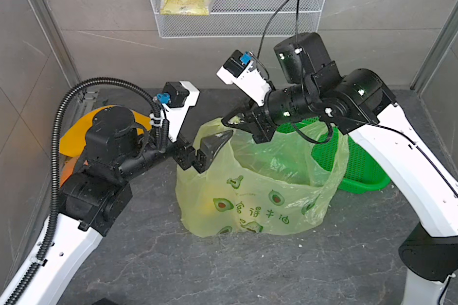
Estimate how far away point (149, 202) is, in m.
0.96
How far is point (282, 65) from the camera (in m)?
0.53
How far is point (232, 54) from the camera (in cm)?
55.7
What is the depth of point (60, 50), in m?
1.11
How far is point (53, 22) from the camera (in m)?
1.04
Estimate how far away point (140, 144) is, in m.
0.56
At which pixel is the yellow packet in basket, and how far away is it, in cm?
(176, 1), 88.2 cm
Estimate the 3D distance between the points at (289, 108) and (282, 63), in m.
0.07
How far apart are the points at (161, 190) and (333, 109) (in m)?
0.65
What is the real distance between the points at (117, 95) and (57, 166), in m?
0.79
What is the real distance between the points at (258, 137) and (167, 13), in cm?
46.5
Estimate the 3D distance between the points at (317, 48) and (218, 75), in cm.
16.7
